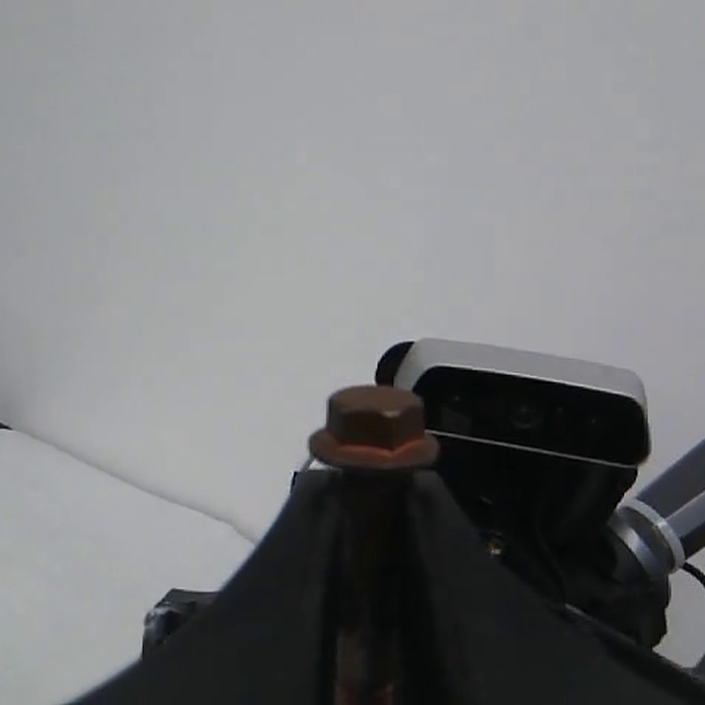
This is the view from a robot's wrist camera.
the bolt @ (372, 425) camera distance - 0.105 m
